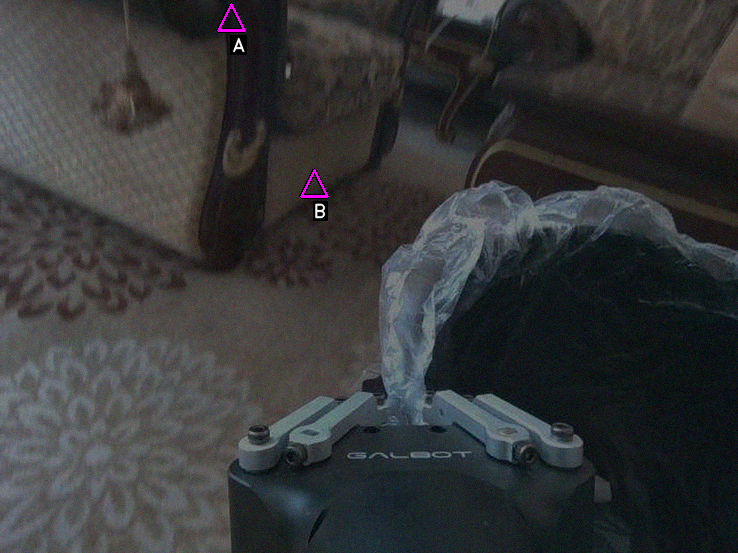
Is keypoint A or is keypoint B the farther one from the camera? keypoint B
